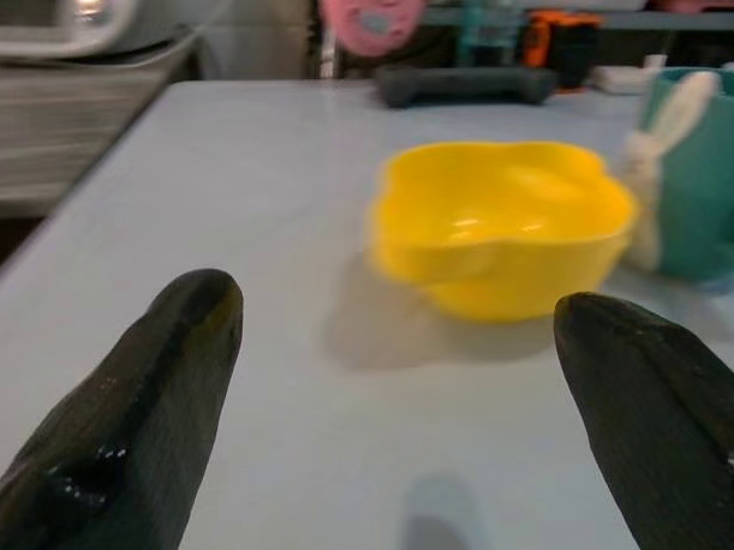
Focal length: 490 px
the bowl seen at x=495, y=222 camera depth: 264 millimetres
